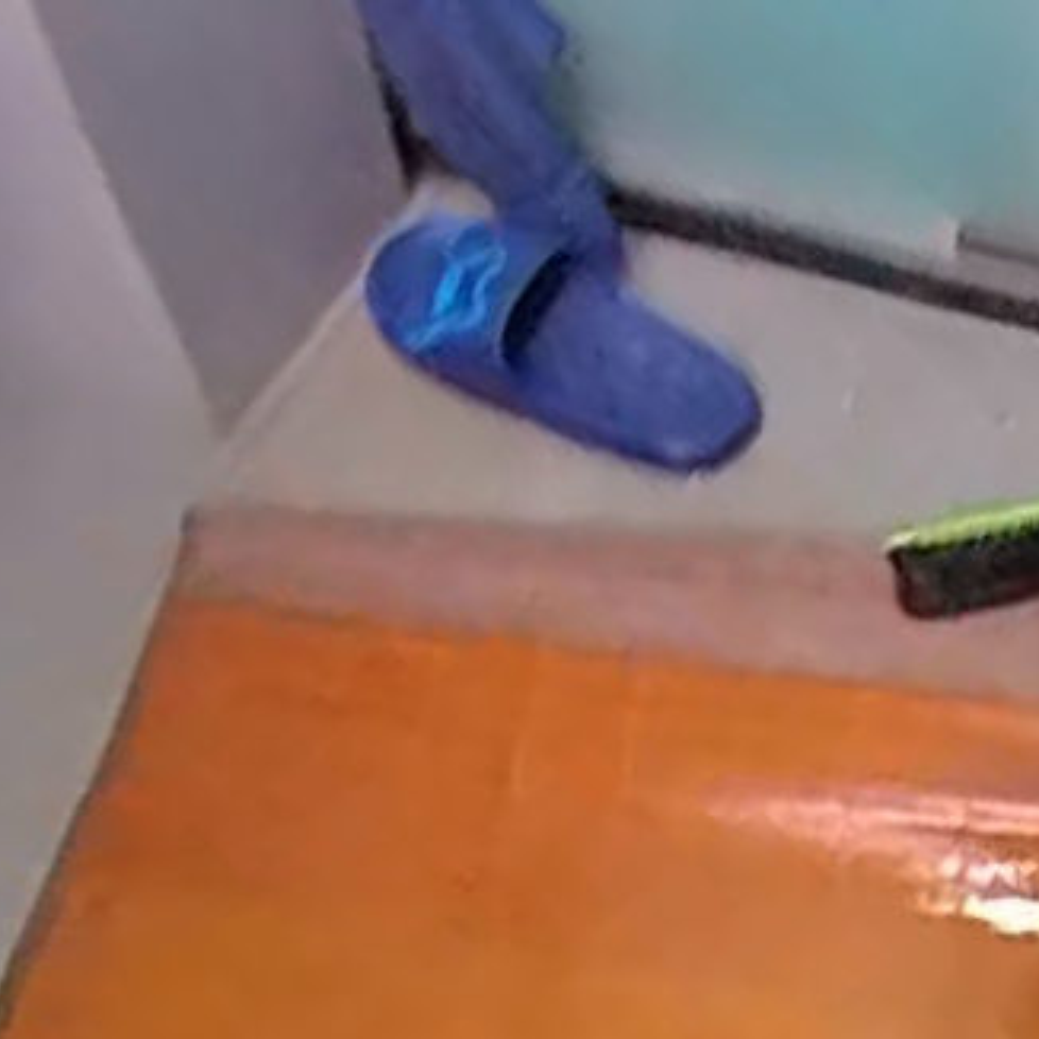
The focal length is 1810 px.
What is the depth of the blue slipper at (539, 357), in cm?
114.7
